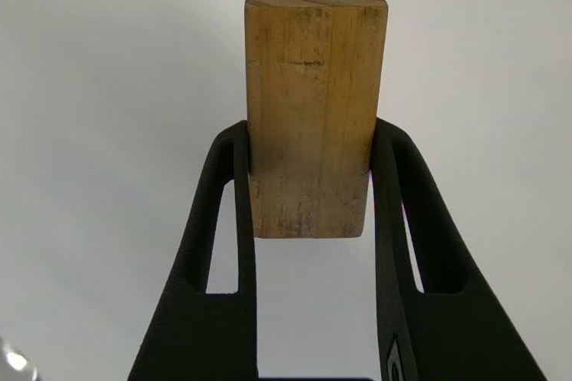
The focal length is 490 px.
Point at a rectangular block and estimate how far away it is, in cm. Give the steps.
Pixel: (314, 110)
Endpoints: (247, 115), (376, 115)
Size in pixels = 376 - 247 = 129 px
Physical size ≈ 3.2 cm
Distance = focal length * physical size / size in pixels = 490 * 3.2 / 129 = 12.2 cm
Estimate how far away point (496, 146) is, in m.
0.281
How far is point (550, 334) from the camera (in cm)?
30.5
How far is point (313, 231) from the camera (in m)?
0.138
